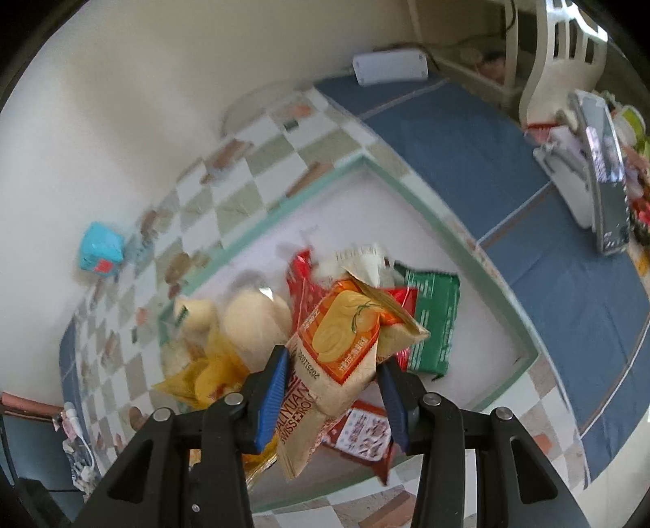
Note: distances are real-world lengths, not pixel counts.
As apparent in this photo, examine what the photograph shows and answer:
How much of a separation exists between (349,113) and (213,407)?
1.165ft

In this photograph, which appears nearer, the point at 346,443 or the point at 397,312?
the point at 397,312

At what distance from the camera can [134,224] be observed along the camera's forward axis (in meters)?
0.38

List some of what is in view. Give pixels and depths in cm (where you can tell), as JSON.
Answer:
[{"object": "white plastic chair", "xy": [557, 49]}, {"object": "white power strip", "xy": [390, 67]}, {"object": "orange-and-tan Swiss-roll bag", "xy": [337, 362], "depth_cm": 9.5}]

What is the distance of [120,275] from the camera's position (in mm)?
352

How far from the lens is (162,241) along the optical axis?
0.32 metres

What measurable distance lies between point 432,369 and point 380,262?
0.09m

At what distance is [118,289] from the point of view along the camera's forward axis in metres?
0.34

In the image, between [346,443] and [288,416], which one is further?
[346,443]

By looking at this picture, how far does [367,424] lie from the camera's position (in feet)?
0.46

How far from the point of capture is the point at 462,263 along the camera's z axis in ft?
0.58

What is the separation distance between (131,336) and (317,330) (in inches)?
14.14

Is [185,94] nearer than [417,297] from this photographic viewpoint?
No

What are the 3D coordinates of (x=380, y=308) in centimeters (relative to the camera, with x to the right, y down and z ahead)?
(1.9, 0.9, 9.4)

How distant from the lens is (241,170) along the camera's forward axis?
307mm

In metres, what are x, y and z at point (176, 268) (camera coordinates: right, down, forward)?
(-0.206, -0.024, 0.291)

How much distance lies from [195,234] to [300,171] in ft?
0.53

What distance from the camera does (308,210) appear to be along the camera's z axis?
0.24 meters
